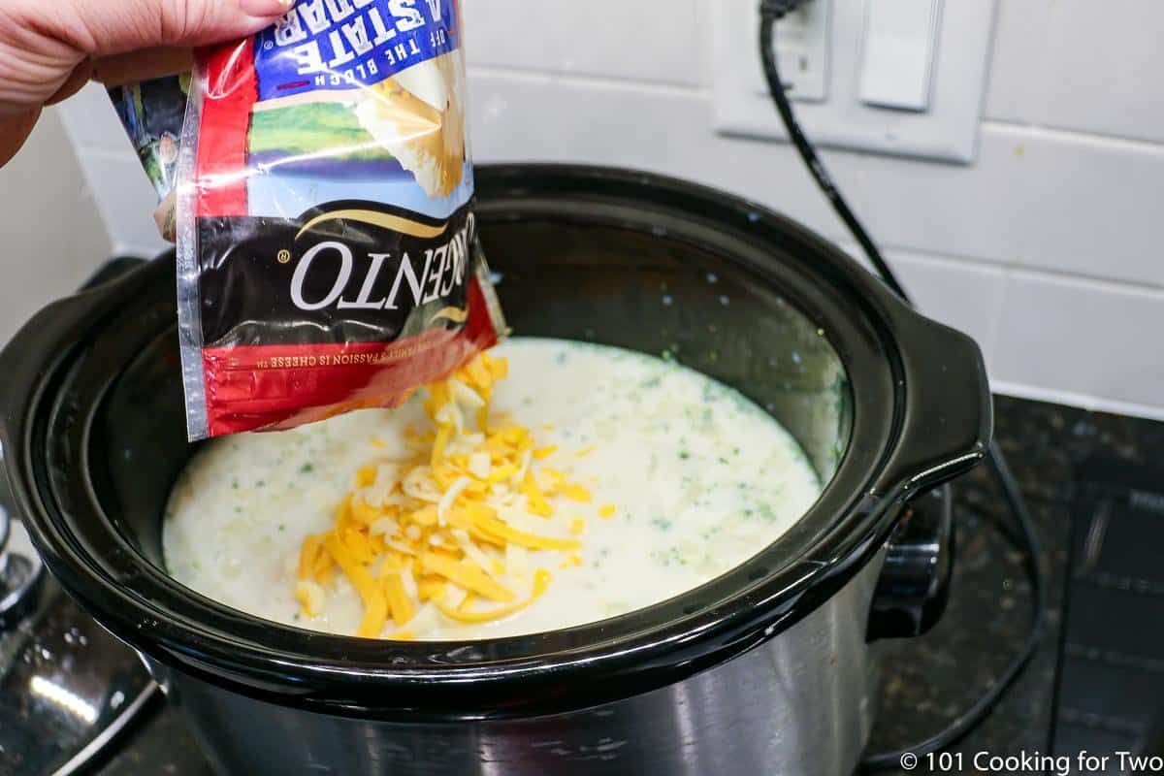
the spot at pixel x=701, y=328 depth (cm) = 90
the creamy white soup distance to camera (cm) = 83
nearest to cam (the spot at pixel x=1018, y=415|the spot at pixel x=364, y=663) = spot at pixel x=364, y=663
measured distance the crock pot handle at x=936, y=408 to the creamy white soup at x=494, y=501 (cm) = 21
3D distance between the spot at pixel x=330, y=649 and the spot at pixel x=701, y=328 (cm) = 31
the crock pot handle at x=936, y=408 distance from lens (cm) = 71
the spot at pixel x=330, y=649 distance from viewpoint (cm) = 65
